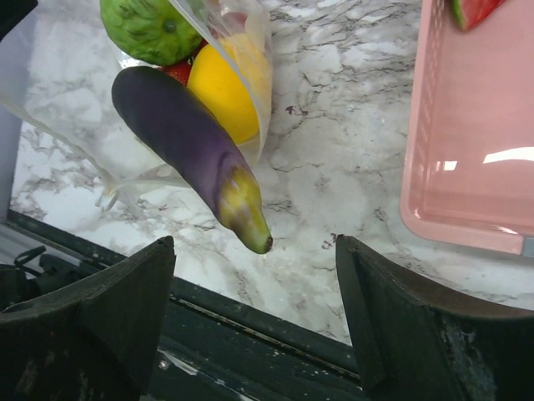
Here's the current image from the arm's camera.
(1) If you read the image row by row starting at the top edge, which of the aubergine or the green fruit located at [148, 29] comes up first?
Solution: the green fruit
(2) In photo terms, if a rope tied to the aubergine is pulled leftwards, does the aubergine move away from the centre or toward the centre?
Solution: away from the centre
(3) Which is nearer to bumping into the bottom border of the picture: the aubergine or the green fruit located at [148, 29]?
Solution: the aubergine
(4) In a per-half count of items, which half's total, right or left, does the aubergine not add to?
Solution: right
